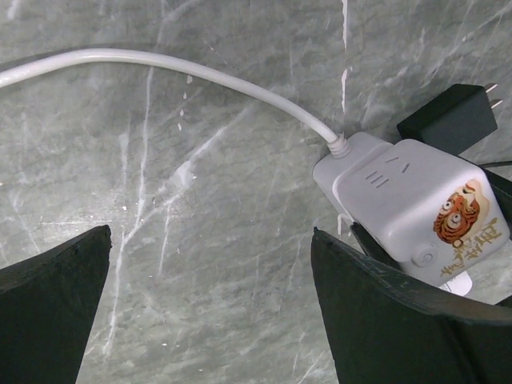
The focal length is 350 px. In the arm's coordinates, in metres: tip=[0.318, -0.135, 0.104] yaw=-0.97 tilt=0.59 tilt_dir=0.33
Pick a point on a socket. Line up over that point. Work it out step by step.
Socket: pixel (414, 203)
Where the gripper would land: (192, 177)
Gap right in the picture ≈ 0.099 m
Gap up in the picture ≈ 0.008 m (measured parallel to the ground, though from here the point appears below the landing spot)
Picture right, in the arm's axes = (cos(yaw), sin(yaw)) = (cos(-0.97), sin(-0.97)) = (0.565, -0.825)
Picture up, in the arm's axes = (-sin(yaw), cos(yaw)) = (0.825, 0.565)
Move = gap right × picture right + gap up × picture up = 0.099 × (0.565, -0.825) + 0.008 × (0.825, 0.565) = (0.063, -0.077) m
Target = tip + move = (0.318, -0.135) + (0.063, -0.077) = (0.381, -0.212) m
Length of the move = √(0.063² + (-0.077)²) = 0.099 m
Lined up before the move (within 0.02 m)? 0.099 ≥ 0.02, so no
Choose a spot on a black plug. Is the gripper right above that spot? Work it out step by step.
Black plug: pixel (450, 118)
Where the gripper would land: (192, 177)
Gap right in the picture ≈ 0.163 m
Gap up in the picture ≈ 0.041 m
Picture right, in the arm's axes = (cos(yaw), sin(yaw)) = (cos(-0.97), sin(-0.97)) = (0.565, -0.825)
Picture up, in the arm's axes = (-sin(yaw), cos(yaw)) = (0.825, 0.565)
Move = gap right × picture right + gap up × picture up = 0.163 × (0.565, -0.825) + 0.041 × (0.825, 0.565) = (0.126, -0.111) m
Target = tip + move = (0.318, -0.135) + (0.126, -0.111) = (0.444, -0.246) m
Length of the move = √(0.126² + (-0.111)²) = 0.168 m
Lined up (within 0.02 m)? 0.168 ≥ 0.02, so no
